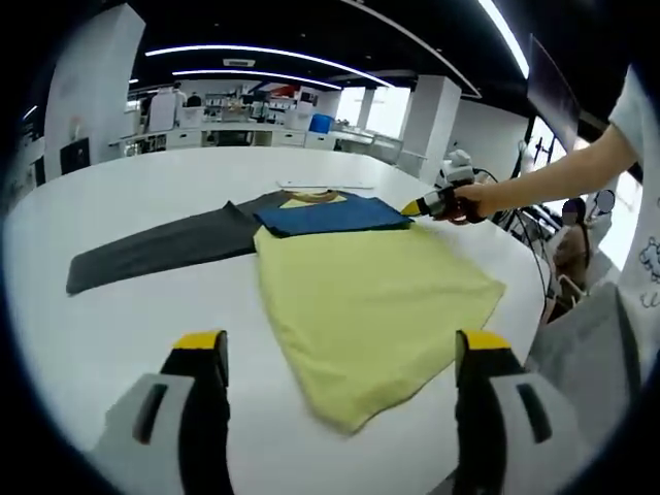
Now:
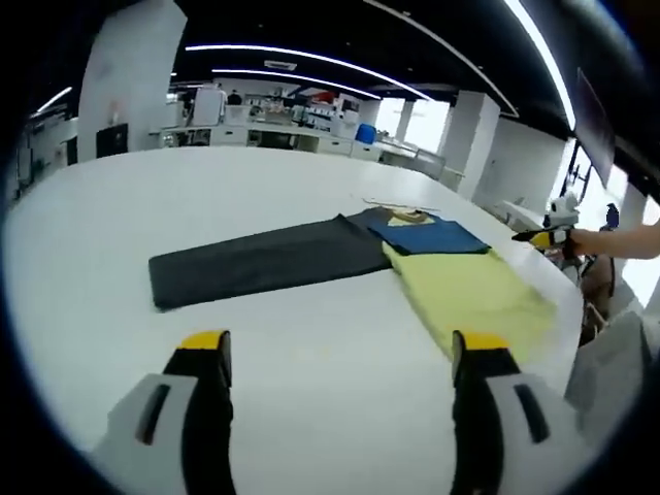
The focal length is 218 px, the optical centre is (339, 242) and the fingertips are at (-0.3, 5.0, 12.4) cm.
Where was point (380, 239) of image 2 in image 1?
[260, 223]
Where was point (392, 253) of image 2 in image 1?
[263, 236]
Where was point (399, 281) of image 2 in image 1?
[259, 264]
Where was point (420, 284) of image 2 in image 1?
[278, 268]
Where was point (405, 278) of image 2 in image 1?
[261, 262]
